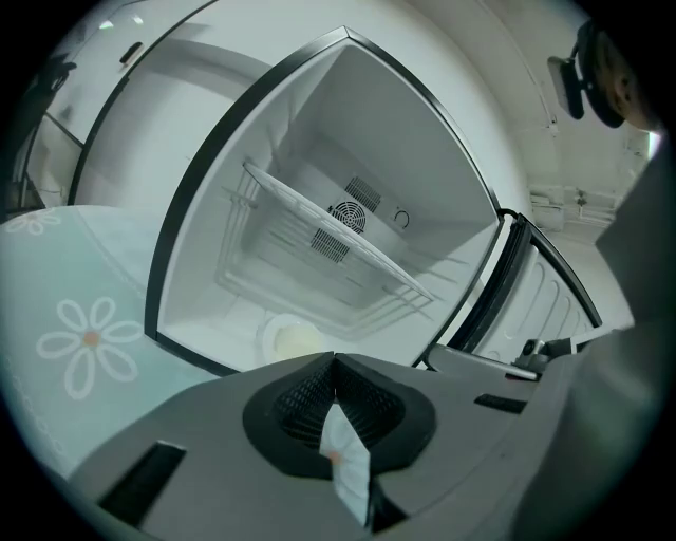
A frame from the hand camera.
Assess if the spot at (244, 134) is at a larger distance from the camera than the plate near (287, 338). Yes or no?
no

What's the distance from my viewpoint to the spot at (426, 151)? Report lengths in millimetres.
198 millimetres

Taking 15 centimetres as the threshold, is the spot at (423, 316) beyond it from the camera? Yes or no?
yes

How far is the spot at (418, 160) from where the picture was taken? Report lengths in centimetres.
22.4 centimetres

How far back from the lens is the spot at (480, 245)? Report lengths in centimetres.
23.8 centimetres

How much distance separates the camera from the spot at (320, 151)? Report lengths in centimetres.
29.3 centimetres

